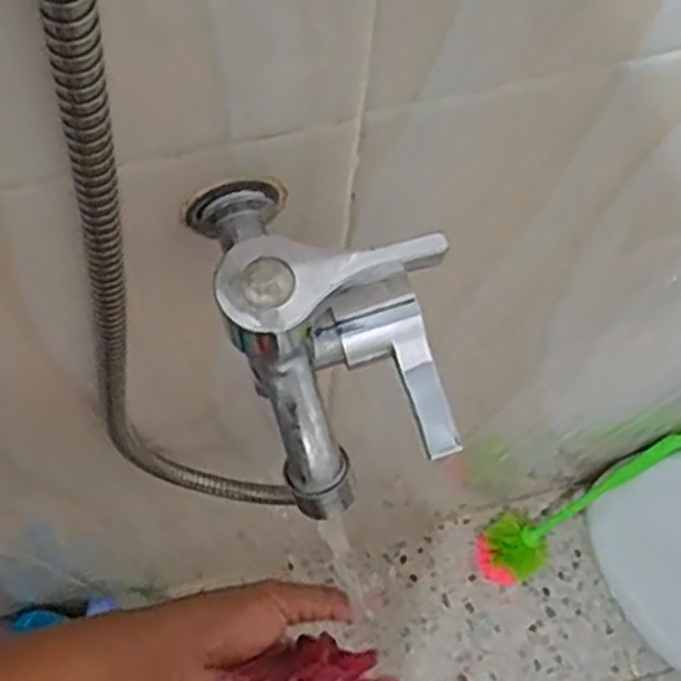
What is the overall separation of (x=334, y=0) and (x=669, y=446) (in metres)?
0.930

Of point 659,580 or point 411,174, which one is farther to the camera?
point 659,580

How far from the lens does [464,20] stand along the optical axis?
0.242 metres

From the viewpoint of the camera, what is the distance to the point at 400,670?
1141mm

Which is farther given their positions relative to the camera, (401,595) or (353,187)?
(401,595)

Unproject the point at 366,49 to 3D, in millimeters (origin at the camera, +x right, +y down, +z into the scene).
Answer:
(7, -82, 242)

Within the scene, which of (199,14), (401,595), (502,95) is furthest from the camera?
(401,595)

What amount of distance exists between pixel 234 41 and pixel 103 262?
0.099 meters

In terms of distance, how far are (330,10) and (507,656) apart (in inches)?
42.70

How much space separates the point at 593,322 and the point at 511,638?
75.7 cm

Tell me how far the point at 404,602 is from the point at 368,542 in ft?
0.300

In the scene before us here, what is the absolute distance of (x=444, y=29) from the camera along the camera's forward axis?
9.60 inches

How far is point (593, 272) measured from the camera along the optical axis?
18.15 inches

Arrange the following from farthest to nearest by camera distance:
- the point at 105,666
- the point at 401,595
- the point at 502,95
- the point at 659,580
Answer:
1. the point at 401,595
2. the point at 659,580
3. the point at 105,666
4. the point at 502,95

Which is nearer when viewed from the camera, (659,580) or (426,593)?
(659,580)

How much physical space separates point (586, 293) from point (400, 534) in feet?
2.559

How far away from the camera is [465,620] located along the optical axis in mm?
1174

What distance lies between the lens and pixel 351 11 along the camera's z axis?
0.226 m

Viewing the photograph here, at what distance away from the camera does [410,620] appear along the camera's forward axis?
1166 mm

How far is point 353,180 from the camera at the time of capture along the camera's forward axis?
30.5 cm

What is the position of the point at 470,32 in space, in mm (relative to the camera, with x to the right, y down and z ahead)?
(37, -88, 248)

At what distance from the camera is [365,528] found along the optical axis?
3.944ft

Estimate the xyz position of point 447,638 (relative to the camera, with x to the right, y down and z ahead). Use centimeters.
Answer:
(14.2, 39.5, 116.3)
